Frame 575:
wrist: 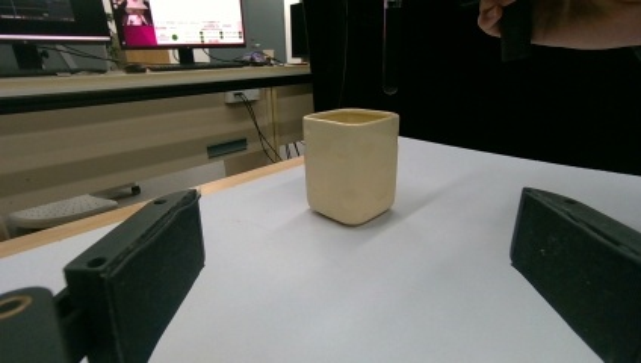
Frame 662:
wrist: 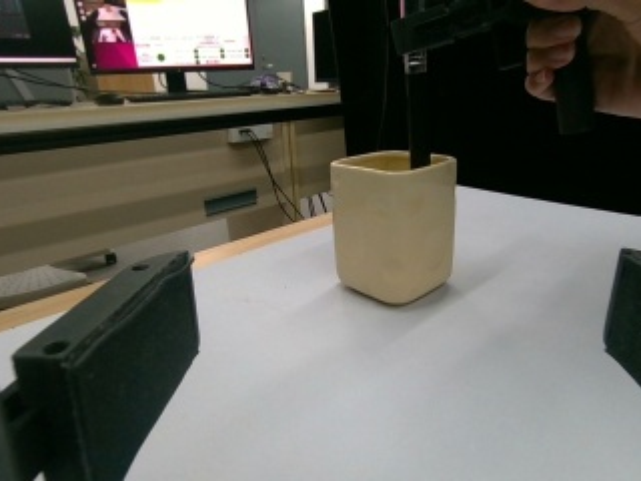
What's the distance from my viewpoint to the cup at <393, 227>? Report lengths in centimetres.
31.8cm
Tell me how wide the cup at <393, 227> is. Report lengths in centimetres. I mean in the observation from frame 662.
9.7cm
